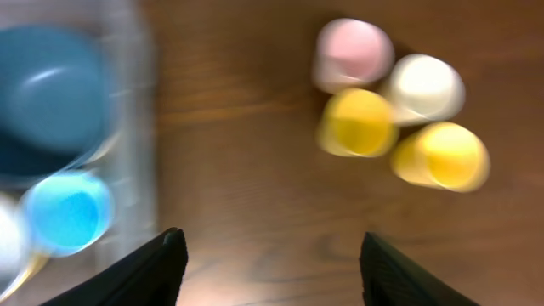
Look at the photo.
the blue bowl at (51, 93) distance to camera (inches): 13.7
L/R of the blue bowl at (51, 93) w.r.t. gripper: left
